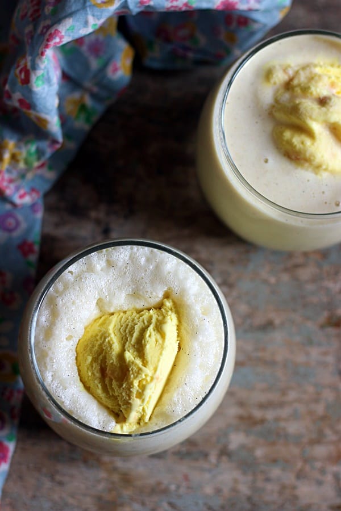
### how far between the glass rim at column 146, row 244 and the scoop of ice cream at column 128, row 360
4.3 cm.

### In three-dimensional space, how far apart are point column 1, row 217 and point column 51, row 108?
6.1 cm.

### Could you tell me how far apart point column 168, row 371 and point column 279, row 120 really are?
10.5 cm.

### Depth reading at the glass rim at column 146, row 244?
31.7 cm.

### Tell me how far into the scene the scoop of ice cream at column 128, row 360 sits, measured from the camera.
30.3 cm.

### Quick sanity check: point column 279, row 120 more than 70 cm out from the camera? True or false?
False.

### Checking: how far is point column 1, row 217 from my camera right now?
38.1 cm.

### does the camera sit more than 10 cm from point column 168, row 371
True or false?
True.

